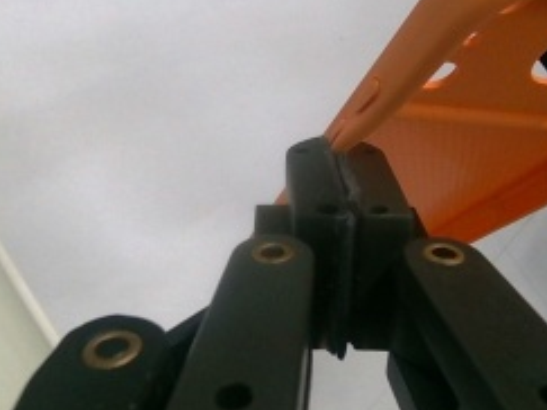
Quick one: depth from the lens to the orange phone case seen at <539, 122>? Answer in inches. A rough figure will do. 5 inches.
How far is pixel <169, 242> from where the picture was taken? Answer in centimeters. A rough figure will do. 26 centimeters.
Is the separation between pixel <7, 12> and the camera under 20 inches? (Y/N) Y.
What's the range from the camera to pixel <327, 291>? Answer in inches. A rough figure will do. 4 inches.
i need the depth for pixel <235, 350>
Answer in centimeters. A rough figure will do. 6 centimeters.
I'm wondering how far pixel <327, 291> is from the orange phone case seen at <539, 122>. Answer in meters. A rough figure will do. 0.09 meters.
